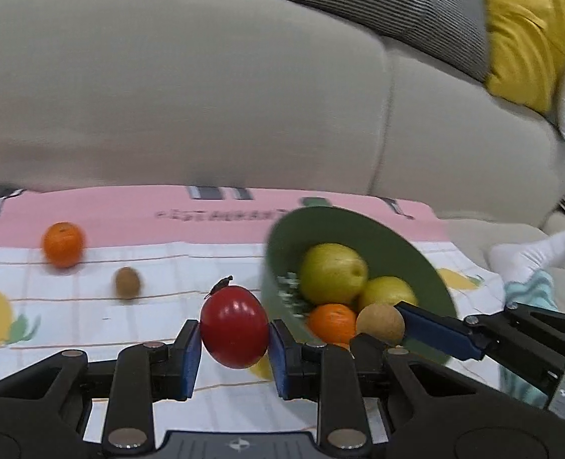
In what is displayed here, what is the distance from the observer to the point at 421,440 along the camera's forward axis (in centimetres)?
5.7

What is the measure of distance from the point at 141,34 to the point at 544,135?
100.0 cm

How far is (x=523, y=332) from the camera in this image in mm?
151

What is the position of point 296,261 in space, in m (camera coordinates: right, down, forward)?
(0.014, 0.033, 0.385)

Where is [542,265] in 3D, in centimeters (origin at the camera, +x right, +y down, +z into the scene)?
(45.9, 5.9, 53.8)

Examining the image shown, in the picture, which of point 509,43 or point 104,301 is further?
point 509,43

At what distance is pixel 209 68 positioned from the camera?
0.444 metres

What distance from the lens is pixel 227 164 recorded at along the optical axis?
49.9cm

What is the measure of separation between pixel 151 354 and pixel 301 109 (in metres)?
0.472

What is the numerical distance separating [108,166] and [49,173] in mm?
79

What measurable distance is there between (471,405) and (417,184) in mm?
641

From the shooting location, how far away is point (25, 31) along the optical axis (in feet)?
1.076

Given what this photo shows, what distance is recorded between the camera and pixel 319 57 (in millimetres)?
507

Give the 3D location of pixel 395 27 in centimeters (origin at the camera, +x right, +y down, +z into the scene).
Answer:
(20.5, -34.9, 56.4)

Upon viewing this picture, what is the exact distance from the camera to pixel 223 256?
391 mm

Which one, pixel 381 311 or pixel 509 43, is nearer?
pixel 381 311

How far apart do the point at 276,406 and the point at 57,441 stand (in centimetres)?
25.2

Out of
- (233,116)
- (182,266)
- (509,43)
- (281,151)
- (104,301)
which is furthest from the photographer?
(509,43)

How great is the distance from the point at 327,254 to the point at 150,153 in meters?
0.263

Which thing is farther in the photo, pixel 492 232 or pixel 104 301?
pixel 492 232

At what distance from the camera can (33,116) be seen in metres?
0.366

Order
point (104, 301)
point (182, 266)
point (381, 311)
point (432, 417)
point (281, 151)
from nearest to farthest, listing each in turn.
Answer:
1. point (432, 417)
2. point (381, 311)
3. point (104, 301)
4. point (182, 266)
5. point (281, 151)

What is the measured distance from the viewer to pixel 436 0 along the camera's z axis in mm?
543
